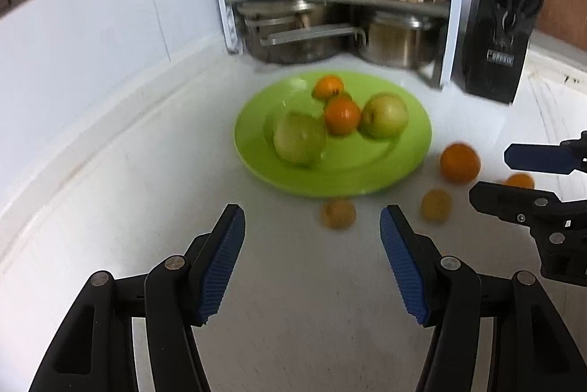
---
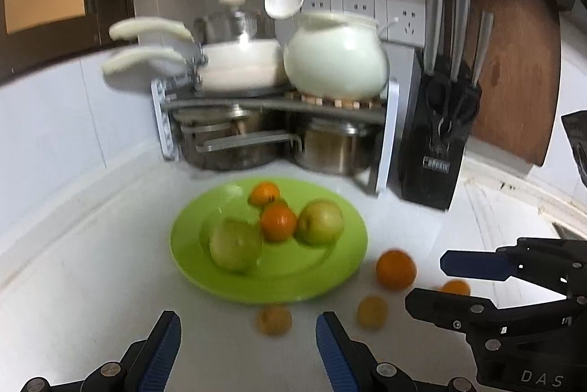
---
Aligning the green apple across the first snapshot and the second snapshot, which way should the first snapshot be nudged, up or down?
Down
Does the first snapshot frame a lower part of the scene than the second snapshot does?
Yes
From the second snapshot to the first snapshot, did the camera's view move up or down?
Down
